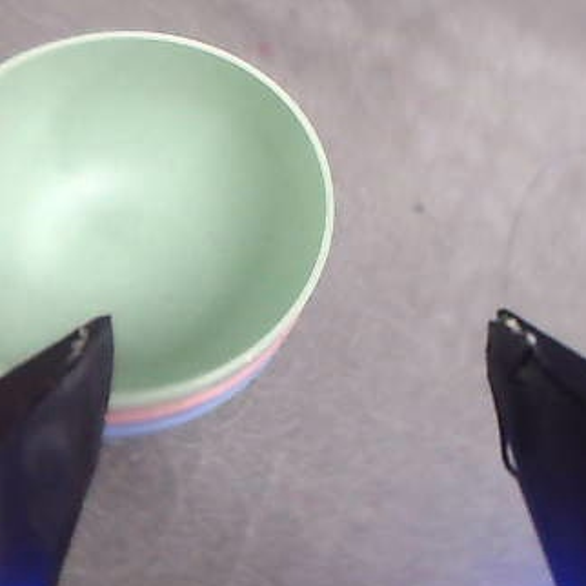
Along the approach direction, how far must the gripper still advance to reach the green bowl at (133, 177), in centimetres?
25

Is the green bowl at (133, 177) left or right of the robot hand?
left

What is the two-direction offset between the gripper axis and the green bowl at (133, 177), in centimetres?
left: 8; down: 7

